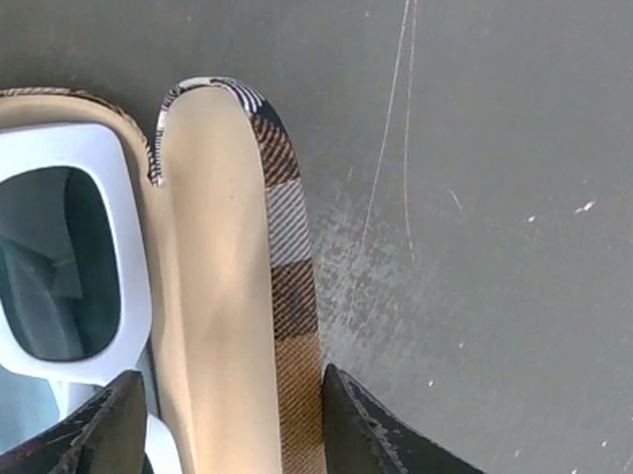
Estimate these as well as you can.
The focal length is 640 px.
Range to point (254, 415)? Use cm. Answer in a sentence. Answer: From the lens, point (254, 415) is about 14.5 centimeters away.
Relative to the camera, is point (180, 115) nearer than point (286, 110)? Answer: Yes.
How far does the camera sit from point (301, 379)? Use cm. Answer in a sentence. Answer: Point (301, 379) has a depth from the camera of 13.7 centimeters.
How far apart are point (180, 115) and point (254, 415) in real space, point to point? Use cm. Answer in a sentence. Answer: The distance of point (180, 115) from point (254, 415) is about 7.3 centimeters.
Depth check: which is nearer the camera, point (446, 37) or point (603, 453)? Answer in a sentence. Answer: Measured from the camera, the closer of point (446, 37) and point (603, 453) is point (446, 37).
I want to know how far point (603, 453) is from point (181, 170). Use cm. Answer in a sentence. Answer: The distance of point (603, 453) from point (181, 170) is about 19.4 centimeters.
